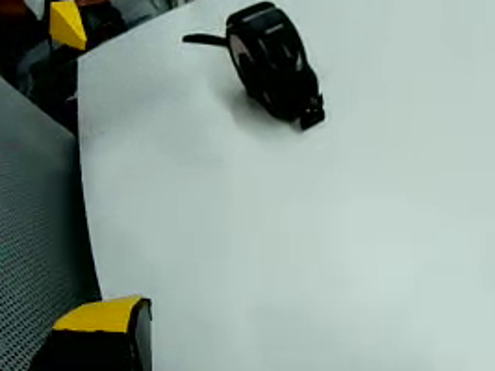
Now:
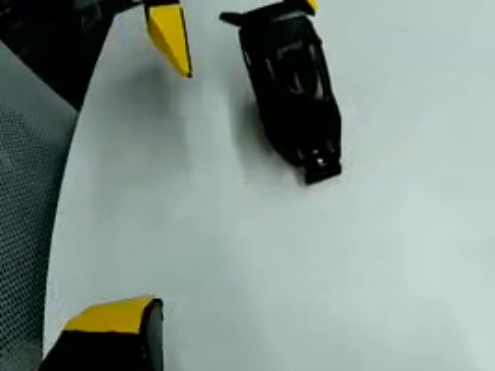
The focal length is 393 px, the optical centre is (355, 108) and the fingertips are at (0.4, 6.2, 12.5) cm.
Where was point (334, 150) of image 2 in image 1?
[317, 103]
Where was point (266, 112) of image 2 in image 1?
[256, 91]
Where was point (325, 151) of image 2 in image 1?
[310, 104]
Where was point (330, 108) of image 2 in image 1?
[309, 74]
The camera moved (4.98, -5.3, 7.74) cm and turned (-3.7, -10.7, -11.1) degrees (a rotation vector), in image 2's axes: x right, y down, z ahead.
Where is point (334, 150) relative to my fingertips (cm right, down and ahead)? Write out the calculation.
Same point in image 1: (317, 103)
Lens distortion: small
Corrected for the turn = (317, 103) rotated by (3.7, 10.7, 11.1) degrees = (394, 78)
Shift in y = 78 - 150 = -72 px
Pixels from centre = 78 - 108 = -30 px
Depth = (focal length × move down - pixels from centre × move ahead) / shift = (393 × (-5.3) - (-30) × 7.74) / (-72) = (-2082.9 - (-232.2)) / (-72) = -1850.7 / (-72) = 25.7 cm
Right of the camera = (x - centre x) × depth / focal length = (334 - 355) × 25.7 / 393 = -1.4 cm
Down from the camera = (y - centre y) × depth / focal length = (150 - 108) × 25.7 / 393 = 2.7 cm
Offset = (right, down, depth) - fingertips = (-1.4, 2.7, 25.7) - (0.4, 6.2, 12.5) = (-1.8, -3.5, 13.2) cm
Between the fingers? no
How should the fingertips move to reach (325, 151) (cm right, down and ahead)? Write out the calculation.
Same point in image 1: (310, 104)
Lens distortion: small
Corrected for the turn = (310, 104) rotated by (3.7, 10.7, 11.1) degrees = (387, 77)
Shift in y = 77 - 151 = -74 px
Pixels from centre = 77 - 108 = -31 px
Depth = (focal length × move down - pixels from centre × move ahead) / shift = (393 × (-5.3) - (-31) × 7.74) / (-74) = (-2082.9 - (-239.94)) / (-74) = -1842.96 / (-74) = 24.9 cm
Right of the camera = (x - centre x) × depth / focal length = (325 - 355) × 24.9 / 393 = -1.9 cm
Down from the camera = (y - centre y) × depth / focal length = (151 - 108) × 24.9 / 393 = 2.7 cm
Offset = (right, down, depth) - fingertips = (-1.9, 2.7, 24.9) - (0.4, 6.2, 12.5) = (-2.3, -3.5, 12.4) cm
Between the fingers? no
